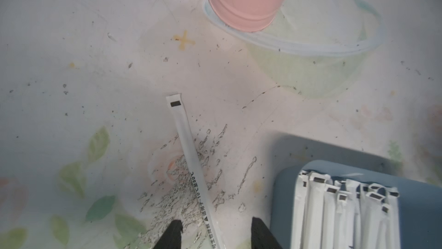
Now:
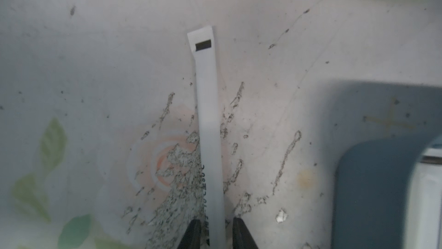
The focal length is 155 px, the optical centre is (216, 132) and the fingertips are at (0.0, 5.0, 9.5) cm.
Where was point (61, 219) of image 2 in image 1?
[93, 197]
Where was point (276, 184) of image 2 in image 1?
[240, 187]
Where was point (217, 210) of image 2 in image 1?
[205, 200]
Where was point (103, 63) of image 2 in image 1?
[144, 99]
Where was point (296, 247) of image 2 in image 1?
[249, 229]
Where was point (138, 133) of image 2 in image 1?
[159, 144]
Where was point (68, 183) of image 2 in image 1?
[103, 172]
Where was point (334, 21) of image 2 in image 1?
[277, 100]
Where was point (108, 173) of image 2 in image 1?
[134, 168]
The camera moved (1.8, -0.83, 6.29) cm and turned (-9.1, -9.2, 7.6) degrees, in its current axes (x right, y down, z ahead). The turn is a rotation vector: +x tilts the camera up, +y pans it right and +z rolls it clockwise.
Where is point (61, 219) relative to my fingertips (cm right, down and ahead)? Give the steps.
Same point in image 1: (93, 197)
Lens distortion: small
Corrected for the turn = (93, 197) rotated by (9.1, 9.2, -7.6) degrees = (141, 177)
Shift in x = 141 - 61 = 80 px
Pixels from centre = 141 - 216 = -75 px
Depth = (focal length × move right - pixels from centre × move ahead) / shift = (155 × 1.8 - (-75) × 6.29) / 80 = (279 - (-471.75)) / 80 = 750.75 / 80 = 9.4 cm
Right of the camera ≈ -9.4 cm
Down from the camera ≈ 4.9 cm
From the fingertips = (right, down, depth) - fingertips = (-9.4, 4.9, 9.4) - (0.0, 5.0, 9.5) = (-9.4, -0.1, -0.1) cm
Between the fingers? no
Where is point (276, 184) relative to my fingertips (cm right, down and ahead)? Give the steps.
Same point in image 1: (240, 187)
Lens distortion: small, but non-square pixels can throw off triangulation
Depth ≈ 9.7 cm
Right of the camera ≈ 3.8 cm
Down from the camera ≈ 3.0 cm
From the fingertips = (right, down, depth) - fingertips = (3.8, 3.0, 9.7) - (0.0, 5.0, 9.5) = (3.8, -2.0, 0.2) cm
Between the fingers? maybe
